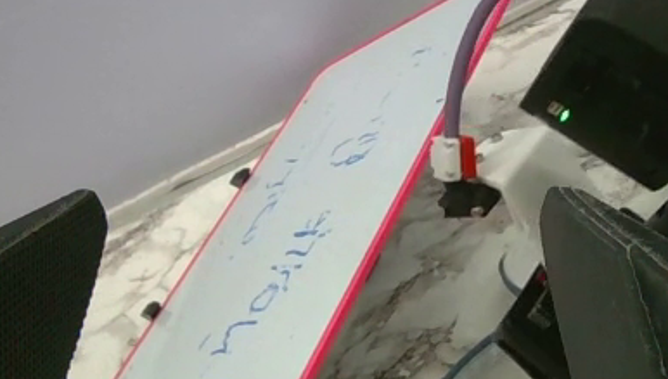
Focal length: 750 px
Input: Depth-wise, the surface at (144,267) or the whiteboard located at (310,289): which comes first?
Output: Closer: the whiteboard located at (310,289)
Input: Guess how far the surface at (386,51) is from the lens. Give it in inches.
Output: It's about 25.0 inches away.
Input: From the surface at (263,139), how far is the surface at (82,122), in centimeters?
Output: The distance is about 18.5 centimeters.
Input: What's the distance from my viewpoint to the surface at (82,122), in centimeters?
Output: That's 75.1 centimeters.
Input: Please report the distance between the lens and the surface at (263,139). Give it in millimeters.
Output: Its depth is about 808 millimeters.
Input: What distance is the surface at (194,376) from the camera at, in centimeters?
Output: Its depth is about 49.7 centimeters.
